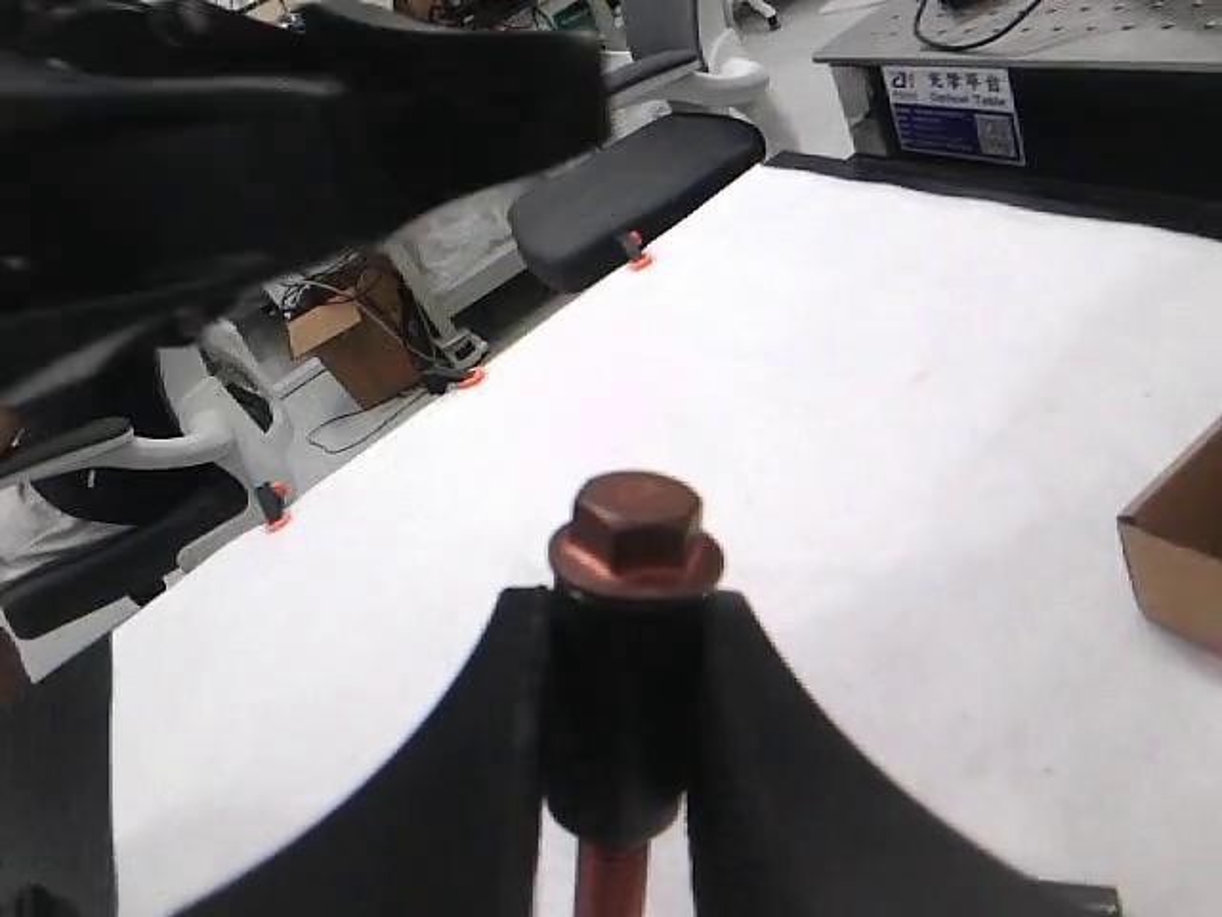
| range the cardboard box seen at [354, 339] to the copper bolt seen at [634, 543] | 2.37 metres |
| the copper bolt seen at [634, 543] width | 0.02 metres |
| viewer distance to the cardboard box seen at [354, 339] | 2.36 metres |
